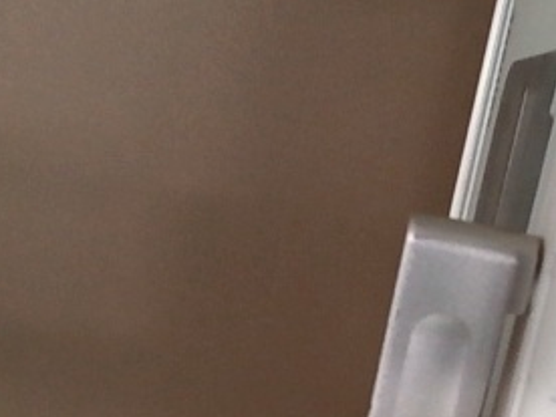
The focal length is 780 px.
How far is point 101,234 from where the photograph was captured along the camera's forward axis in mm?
355

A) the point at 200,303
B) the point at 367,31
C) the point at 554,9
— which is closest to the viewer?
the point at 554,9

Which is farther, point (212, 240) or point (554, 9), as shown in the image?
point (212, 240)

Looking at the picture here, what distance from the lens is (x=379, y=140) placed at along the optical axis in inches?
13.28

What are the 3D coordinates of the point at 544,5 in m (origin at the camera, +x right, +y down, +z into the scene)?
(0.075, -0.058, 0.217)

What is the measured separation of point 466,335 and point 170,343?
22.9 cm

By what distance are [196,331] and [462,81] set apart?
0.529 feet

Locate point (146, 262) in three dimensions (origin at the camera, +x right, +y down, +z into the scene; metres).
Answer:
(-0.057, 0.025, 0.355)

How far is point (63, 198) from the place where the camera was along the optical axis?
1.163 feet

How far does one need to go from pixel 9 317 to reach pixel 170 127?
0.369 ft

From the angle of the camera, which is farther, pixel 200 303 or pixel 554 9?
pixel 200 303

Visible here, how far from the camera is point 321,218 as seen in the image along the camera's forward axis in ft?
1.130

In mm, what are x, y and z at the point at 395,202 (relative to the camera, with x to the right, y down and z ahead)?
(52, -3, 340)

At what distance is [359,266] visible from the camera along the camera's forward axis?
0.346m

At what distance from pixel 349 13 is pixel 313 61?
0.082 feet

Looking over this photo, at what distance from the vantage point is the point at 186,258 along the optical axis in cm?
35.3

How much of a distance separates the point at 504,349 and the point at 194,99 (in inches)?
8.70

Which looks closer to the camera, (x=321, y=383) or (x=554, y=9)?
(x=554, y=9)

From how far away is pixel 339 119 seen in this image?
1.109ft

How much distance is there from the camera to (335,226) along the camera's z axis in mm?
344

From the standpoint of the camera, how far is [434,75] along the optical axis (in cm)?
33.1

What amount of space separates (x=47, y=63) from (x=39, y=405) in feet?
0.501

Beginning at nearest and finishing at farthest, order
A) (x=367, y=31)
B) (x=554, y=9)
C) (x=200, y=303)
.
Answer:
(x=554, y=9), (x=367, y=31), (x=200, y=303)
